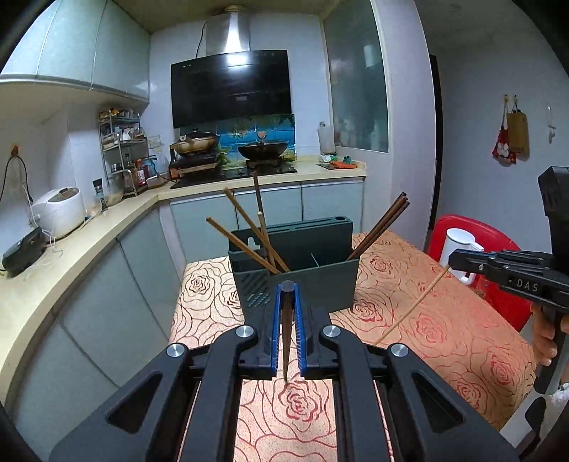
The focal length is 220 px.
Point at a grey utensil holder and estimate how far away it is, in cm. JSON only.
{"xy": [315, 249], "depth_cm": 37.4}
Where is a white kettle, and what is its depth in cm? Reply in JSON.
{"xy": [459, 238], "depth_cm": 64.0}
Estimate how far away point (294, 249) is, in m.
0.366
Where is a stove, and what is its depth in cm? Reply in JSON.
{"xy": [263, 166], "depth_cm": 137.2}
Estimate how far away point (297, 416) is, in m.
0.215
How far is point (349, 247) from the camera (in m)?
0.385
